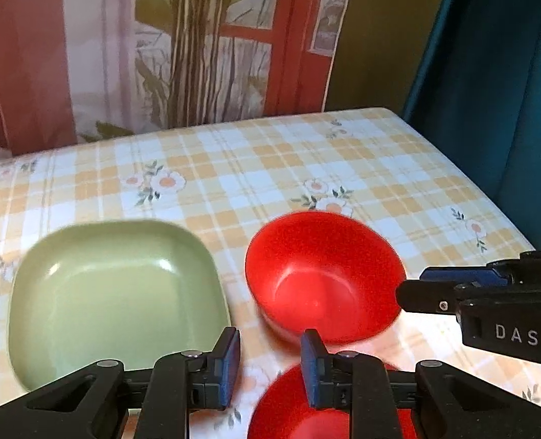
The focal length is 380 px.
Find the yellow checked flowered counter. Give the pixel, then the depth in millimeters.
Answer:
(378,167), 432 millimeters

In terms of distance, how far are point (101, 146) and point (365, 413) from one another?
0.412 m

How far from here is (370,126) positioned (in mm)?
504

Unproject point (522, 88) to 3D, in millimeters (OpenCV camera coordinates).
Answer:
(297, -162, 366)

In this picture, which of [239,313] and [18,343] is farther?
[239,313]

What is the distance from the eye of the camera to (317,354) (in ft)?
0.358

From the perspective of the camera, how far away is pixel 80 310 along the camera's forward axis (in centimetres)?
23.3

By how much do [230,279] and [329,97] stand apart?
36.8cm

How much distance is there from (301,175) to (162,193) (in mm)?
144

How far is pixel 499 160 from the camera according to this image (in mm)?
432

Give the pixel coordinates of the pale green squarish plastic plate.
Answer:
(112, 295)

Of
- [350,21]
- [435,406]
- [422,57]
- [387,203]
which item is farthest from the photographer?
[422,57]

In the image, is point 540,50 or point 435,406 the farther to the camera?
point 540,50

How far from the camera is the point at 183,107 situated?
0.490 meters

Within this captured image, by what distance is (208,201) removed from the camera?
35.3 centimetres

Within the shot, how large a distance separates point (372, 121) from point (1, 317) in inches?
19.56

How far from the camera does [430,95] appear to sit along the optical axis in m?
0.607

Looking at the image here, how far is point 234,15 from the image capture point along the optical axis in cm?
42.0

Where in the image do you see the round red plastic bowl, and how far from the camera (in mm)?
(322, 279), 279 mm

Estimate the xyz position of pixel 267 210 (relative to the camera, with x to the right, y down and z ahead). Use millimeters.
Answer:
(-3, -8, 354)
